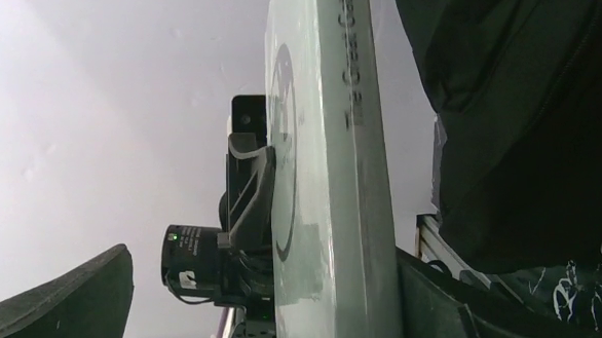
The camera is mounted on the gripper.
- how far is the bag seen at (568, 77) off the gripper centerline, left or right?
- Roughly 164 mm right.
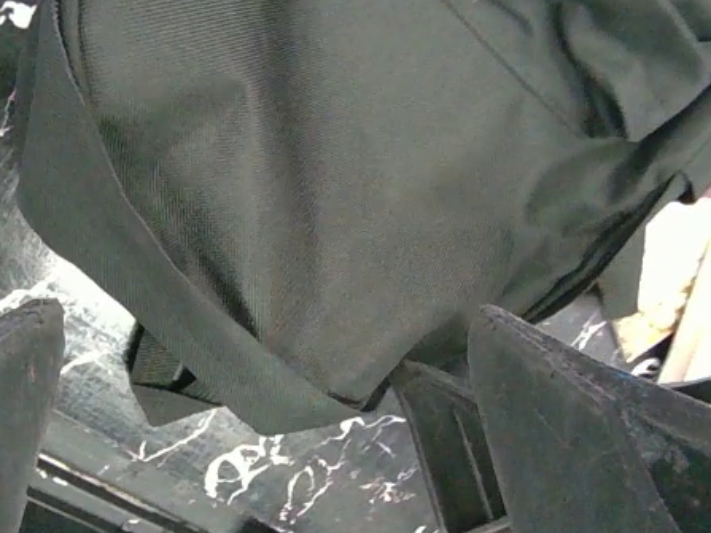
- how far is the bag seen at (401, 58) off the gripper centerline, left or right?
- Roughly 55 mm right.
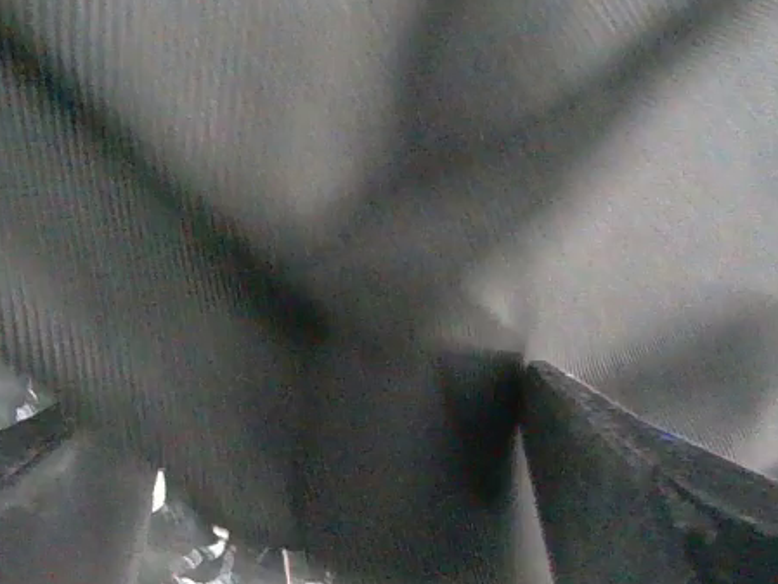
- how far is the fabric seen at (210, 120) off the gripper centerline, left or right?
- Roughly 21 mm left.
